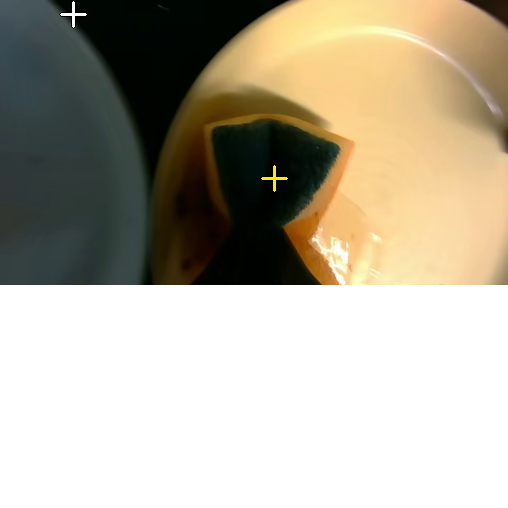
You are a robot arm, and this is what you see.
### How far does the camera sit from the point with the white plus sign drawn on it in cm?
9.5 cm

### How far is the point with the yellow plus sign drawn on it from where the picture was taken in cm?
8.5 cm

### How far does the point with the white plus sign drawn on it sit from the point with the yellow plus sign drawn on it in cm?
9.6 cm

